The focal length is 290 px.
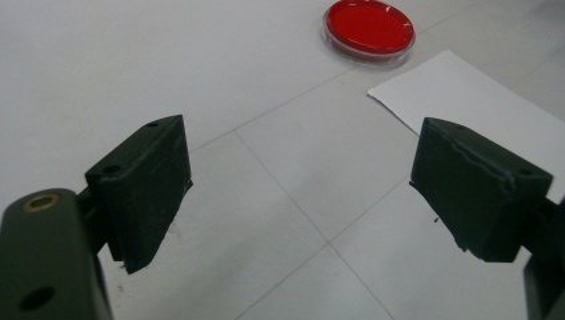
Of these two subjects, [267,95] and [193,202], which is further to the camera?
[267,95]

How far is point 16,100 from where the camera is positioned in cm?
18.6

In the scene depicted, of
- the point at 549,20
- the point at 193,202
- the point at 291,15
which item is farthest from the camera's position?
the point at 549,20

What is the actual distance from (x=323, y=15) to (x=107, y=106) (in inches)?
7.95

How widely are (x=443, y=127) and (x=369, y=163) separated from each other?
0.327ft

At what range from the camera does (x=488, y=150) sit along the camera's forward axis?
0.076 metres

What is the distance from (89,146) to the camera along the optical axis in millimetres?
174

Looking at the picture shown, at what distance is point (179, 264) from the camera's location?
0.142m

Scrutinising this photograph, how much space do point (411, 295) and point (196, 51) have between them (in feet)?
0.723

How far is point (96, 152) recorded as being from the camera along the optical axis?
0.562 feet

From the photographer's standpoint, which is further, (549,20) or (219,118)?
(549,20)

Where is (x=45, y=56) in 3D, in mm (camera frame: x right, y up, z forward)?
(-174, 76, 211)

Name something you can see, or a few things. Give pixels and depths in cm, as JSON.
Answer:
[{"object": "dish", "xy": [369, 30], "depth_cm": 24.6}]

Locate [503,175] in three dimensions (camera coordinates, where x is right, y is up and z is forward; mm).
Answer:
(51, -3, 66)

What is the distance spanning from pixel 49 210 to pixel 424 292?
15.8 cm

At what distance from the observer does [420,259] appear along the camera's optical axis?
154 mm

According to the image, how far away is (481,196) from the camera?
72 mm

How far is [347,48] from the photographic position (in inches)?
9.16
